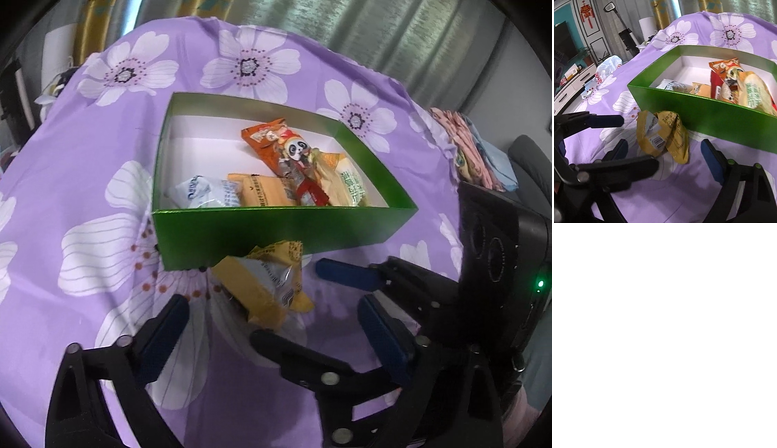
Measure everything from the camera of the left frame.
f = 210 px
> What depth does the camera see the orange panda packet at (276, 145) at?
24.2cm
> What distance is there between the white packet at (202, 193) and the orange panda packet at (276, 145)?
13.7cm
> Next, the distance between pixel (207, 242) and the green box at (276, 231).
4.8cm
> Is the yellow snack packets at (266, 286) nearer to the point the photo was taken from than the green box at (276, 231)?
yes
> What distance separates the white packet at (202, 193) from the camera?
14.5cm
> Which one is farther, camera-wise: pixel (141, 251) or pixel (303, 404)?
pixel (141, 251)
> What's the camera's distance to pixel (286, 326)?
15.6cm
